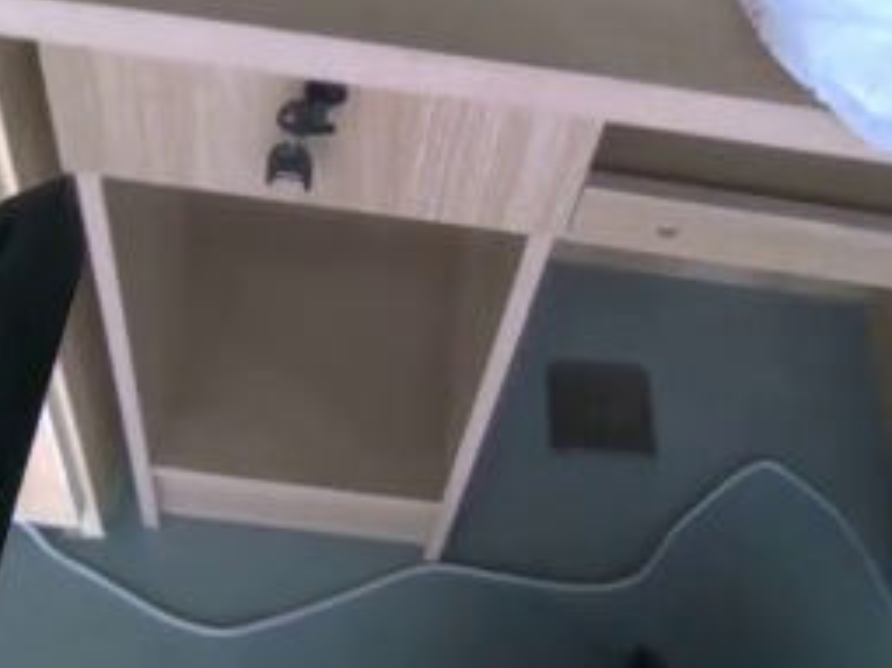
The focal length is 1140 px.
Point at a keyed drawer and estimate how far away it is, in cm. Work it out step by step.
Location: (452, 162)
Opposite edges: (50, 105), (583, 178)
Span in pixels = √((583 - 50)² + (178 - 105)²) = 538 px
Physical span ≈ 28.8 cm
Depth = focal length × physical span / span in pixels = 1140 × 28.8 / 538 = 61.0 cm
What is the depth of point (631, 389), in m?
1.239
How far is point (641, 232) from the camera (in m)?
0.655
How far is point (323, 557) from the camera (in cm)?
110.6
